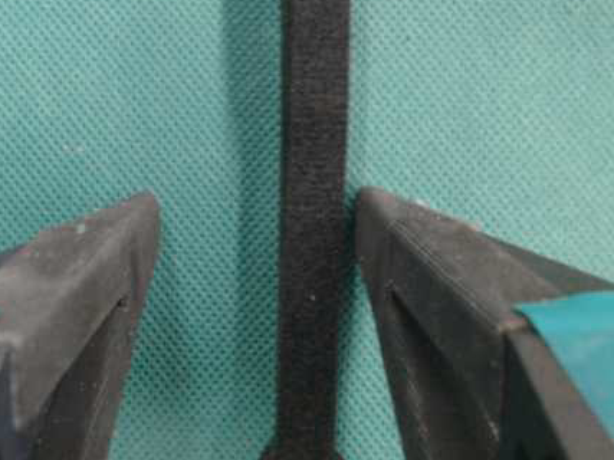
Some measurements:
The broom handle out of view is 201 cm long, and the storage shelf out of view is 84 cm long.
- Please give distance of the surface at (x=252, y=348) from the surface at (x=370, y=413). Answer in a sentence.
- From the surface at (x=252, y=348) to the surface at (x=370, y=413) it is 25 mm.
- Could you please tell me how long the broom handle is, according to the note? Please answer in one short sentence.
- The broom handle is 201 cm long.
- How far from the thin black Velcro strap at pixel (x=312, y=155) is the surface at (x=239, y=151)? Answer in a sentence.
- The estimated distance from the thin black Velcro strap at pixel (x=312, y=155) to the surface at (x=239, y=151) is 18 mm.
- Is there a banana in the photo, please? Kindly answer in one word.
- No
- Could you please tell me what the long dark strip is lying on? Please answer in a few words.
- Teal textured fabric
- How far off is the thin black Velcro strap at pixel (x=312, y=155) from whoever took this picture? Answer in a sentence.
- Judging by eye, the thin black Velcro strap at pixel (x=312, y=155) is 163 mm from the camera.
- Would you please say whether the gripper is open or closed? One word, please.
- Open
